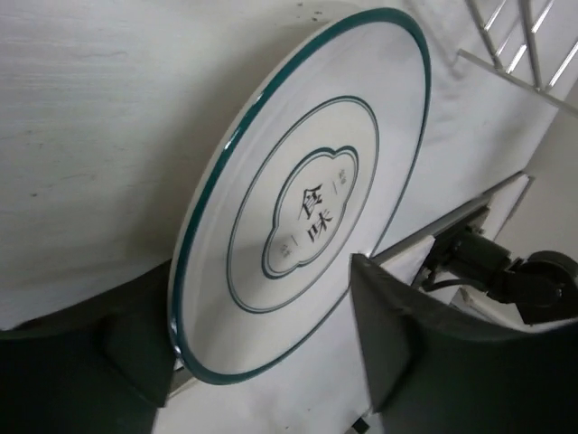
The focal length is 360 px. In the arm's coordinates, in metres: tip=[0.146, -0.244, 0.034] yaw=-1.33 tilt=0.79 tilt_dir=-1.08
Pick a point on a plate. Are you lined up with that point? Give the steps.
Plate: at (300, 192)
Where the gripper would land if it went straight down: (258, 251)
Error right in the picture ≈ 0.027 m
Error up in the picture ≈ 0.017 m
Picture right, in the arm's axes = (cos(yaw), sin(yaw)) = (cos(-1.33), sin(-1.33)) = (0.238, -0.971)
Picture up, in the arm's axes = (-sin(yaw), cos(yaw)) = (0.971, 0.238)
Move = error right × picture right + error up × picture up = 0.027 × (0.238, -0.971) + 0.017 × (0.971, 0.238) = (0.023, -0.022) m
Goal = tip + move = (0.146, -0.244) + (0.023, -0.022) = (0.169, -0.266) m
Length of the move = √(0.023² + (-0.022)²) = 0.032 m
Lined up (within 0.02 m)? 0.032 ≥ 0.02, so no
